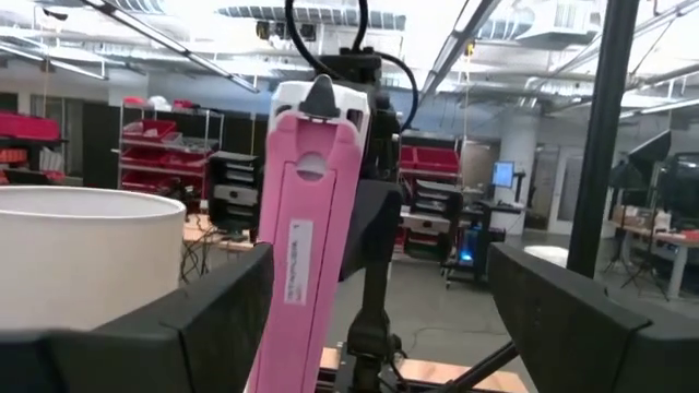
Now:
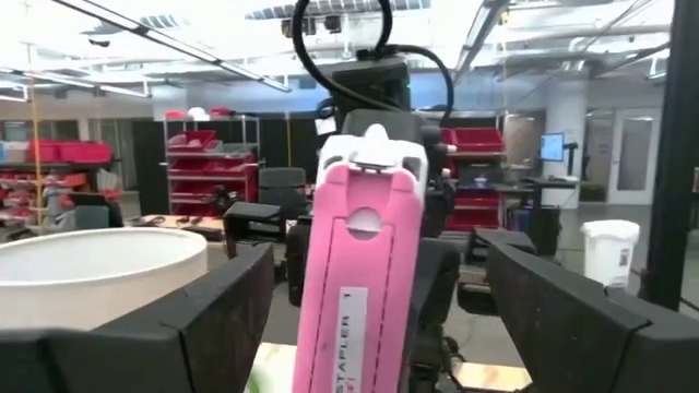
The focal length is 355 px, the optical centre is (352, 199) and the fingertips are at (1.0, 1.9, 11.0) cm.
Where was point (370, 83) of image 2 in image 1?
[348, 67]
